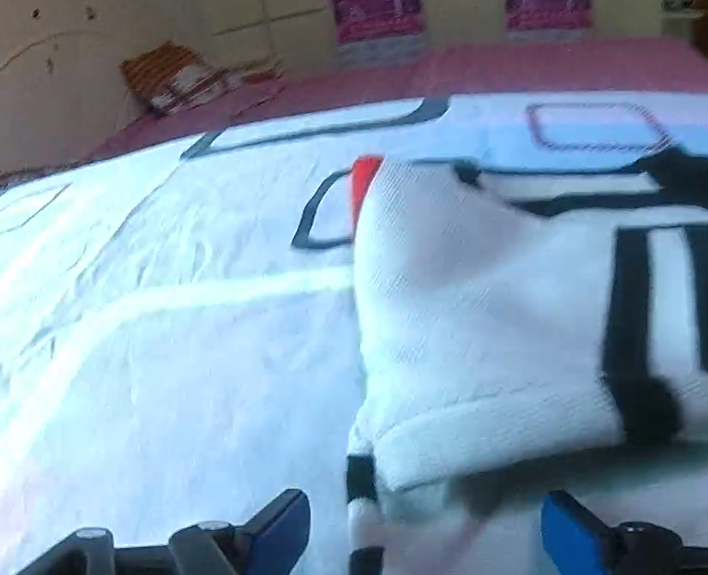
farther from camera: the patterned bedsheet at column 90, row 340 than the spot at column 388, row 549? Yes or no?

Yes

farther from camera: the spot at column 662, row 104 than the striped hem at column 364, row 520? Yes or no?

Yes

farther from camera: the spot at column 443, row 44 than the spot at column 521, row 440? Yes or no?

Yes

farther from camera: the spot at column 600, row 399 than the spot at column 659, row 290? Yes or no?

No

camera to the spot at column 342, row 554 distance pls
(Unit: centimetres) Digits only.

14.8

